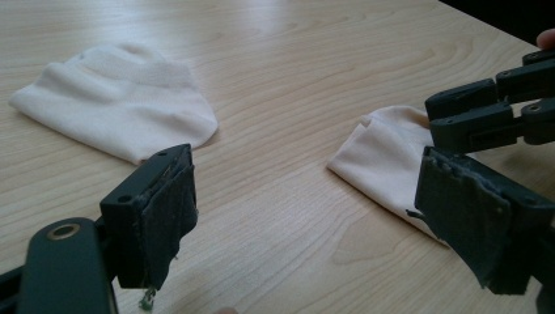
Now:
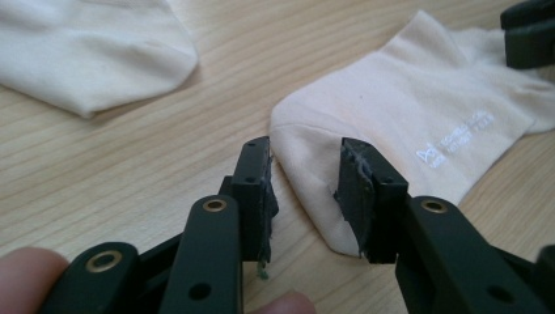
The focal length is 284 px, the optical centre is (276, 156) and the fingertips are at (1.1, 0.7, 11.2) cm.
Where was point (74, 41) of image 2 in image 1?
[130, 110]
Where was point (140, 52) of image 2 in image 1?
[178, 119]
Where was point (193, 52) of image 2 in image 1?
[214, 120]
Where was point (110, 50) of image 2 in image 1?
[156, 117]
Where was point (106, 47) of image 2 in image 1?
[153, 115]
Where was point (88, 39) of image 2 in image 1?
[141, 109]
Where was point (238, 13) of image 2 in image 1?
[247, 91]
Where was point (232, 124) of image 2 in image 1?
[243, 172]
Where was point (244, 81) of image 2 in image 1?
[252, 141]
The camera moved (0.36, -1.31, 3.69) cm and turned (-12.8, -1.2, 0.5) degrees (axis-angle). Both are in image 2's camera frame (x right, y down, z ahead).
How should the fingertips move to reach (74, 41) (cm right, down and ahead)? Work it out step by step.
In image 1: (130, 110)
Lens distortion: small
With the camera's turn undone = (130, 110) rotated by (12.8, 1.2, -0.5) degrees = (128, 44)
Shift in x = 128 - 74 = 54 px
Pixels from centre = 128 - 276 = -148 px
Depth = (focal length · move right - pixels from centre · move ahead) / shift = (284 · 0.36 - (-148) · 3.69) / 54 = (102.24 - (-546.12)) / 54 = 648.36 / 54 = 12.0 cm
Right of the camera = (x - centre x) · depth / focal length = (74 - 276) · 12.0 / 284 = -8.5 cm
Down from the camera = (y - centre y) · depth / focal length = (41 - 156) · 12.0 / 284 = -4.9 cm
From the fingertips = (right, down, depth) - fingertips = (-8.5, -4.9, 12.0) - (1.1, 0.7, 11.2) = (-9.6, -5.6, 0.8) cm
Would closing now pinch that exact spot? no
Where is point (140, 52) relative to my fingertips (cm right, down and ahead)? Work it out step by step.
In image 1: (178, 119)
Lens distortion: small
With the camera's turn undone = (178, 119) rotated by (12.8, 1.2, -0.5) degrees = (179, 53)
Shift in x = 179 - 140 = 39 px
Pixels from centre = 179 - 276 = -97 px
Depth = (focal length · move right - pixels from centre · move ahead) / shift = (284 · 0.36 - (-97) · 3.69) / 39 = (102.24 - (-357.93)) / 39 = 460.17 / 39 = 11.8 cm
Right of the camera = (x - centre x) · depth / focal length = (140 - 276) · 11.8 / 284 = -5.7 cm
Down from the camera = (y - centre y) · depth / focal length = (52 - 156) · 11.8 / 284 = -4.3 cm
From the fingertips = (right, down, depth) - fingertips = (-5.7, -4.3, 11.8) - (1.1, 0.7, 11.2) = (-6.8, -5.0, 0.6) cm
Would closing now pinch that exact spot? no
